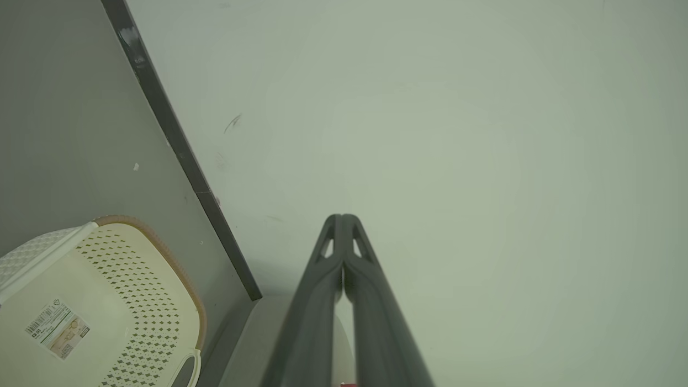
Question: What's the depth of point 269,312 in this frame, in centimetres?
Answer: 67.5 cm

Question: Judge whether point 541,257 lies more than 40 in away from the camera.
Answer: nope

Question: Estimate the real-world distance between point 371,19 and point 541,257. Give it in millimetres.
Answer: 645 mm

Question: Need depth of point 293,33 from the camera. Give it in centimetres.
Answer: 45.8 cm

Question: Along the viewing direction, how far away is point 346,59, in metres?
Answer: 0.471 m

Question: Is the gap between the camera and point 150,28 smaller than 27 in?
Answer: yep

